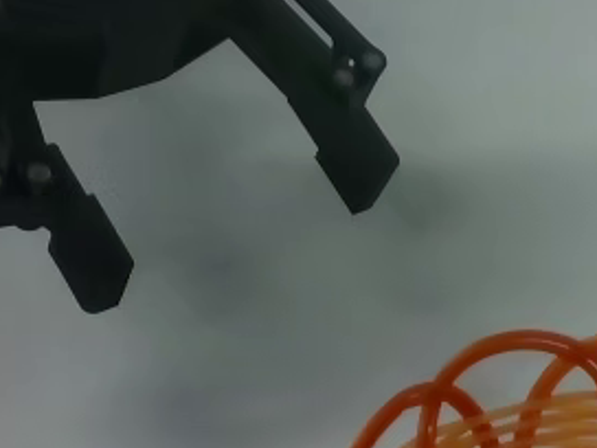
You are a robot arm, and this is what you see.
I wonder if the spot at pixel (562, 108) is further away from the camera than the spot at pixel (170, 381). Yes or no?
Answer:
yes
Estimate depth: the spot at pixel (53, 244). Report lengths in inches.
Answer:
around 11.2 inches
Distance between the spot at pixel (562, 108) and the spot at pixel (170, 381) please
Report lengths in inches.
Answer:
around 6.0 inches
